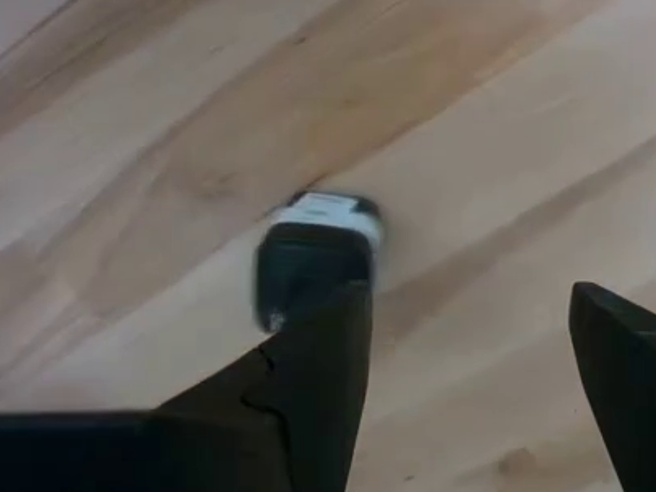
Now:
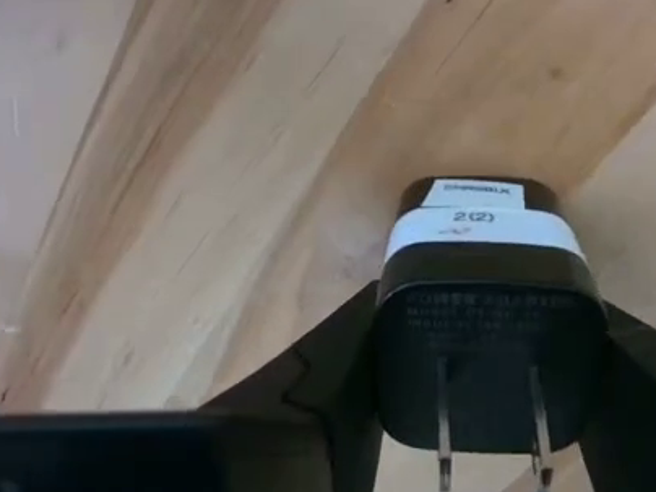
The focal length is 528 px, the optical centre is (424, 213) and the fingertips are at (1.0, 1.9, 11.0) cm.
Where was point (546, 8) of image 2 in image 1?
[352, 66]
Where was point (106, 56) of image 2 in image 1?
out of view
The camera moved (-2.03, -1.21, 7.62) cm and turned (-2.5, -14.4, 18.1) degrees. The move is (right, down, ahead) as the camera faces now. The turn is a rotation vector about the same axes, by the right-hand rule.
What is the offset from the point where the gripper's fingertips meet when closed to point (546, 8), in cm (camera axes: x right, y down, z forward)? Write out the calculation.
In image 1: (352, 66)
Lens distortion: small
Corrected for the turn = (352, 66) rotated by (2.5, 14.4, -18.1) degrees = (437, 52)
Shift in x = 437 - 546 = -109 px
Pixels from centre = 437 - 424 = 13 px
Depth = (focal length × move right - pixels from centre × move ahead) / shift = (528 × (-2.03) - 13 × 7.62) / (-109) = (-1071.84 - 99.06) / (-109) = -1170.9 / (-109) = 10.7 cm
Right of the camera = (x - centre x) × depth / focal length = (546 - 424) × 10.7 / 528 = 2.5 cm
Down from the camera = (y - centre y) × depth / focal length = (8 - 213) × 10.7 / 528 = -4.2 cm
From the fingertips = (right, down, depth) - fingertips = (2.5, -4.2, 10.7) - (1.0, 1.9, 11.0) = (1.5, -6.1, -0.3) cm
Between the fingers? no
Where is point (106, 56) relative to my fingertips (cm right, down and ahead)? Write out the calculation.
In image 1: out of view, so can't triangulate
Depth by eye ≈ 10.3 cm
Right of the camera = (x - centre x) × depth / focal length = (106 - 424) × 10.3 / 528 = -6.2 cm
Down from the camera = (y - centre y) × depth / focal length = (56 - 213) × 10.3 / 528 = -3.1 cm
From the fingertips = (right, down, depth) - fingertips = (-6.2, -3.1, 10.3) - (1.0, 1.9, 11.0) = (-7.2, -5.0, -0.7) cm
Between the fingers? no
